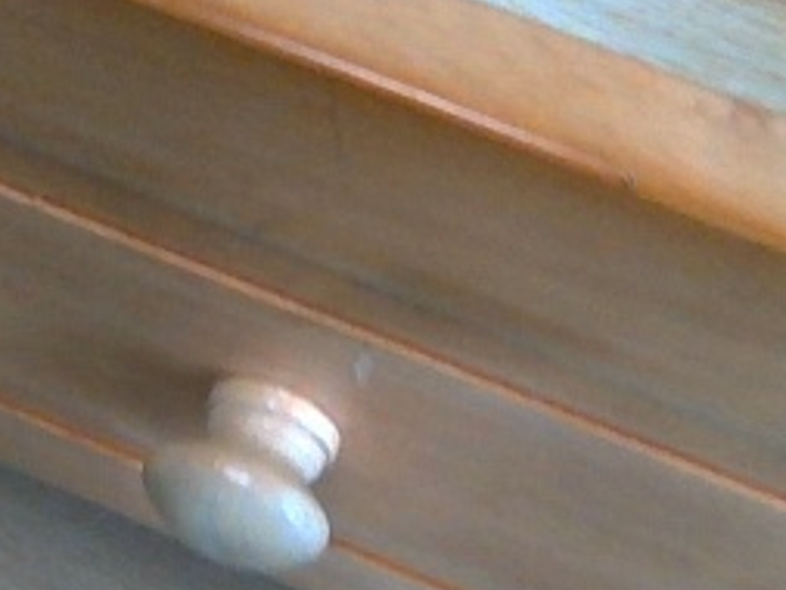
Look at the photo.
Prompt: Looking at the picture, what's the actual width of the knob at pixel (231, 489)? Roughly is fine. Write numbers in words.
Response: twenty-four millimetres

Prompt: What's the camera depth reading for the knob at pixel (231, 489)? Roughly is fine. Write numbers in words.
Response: one hundred fifty-one millimetres

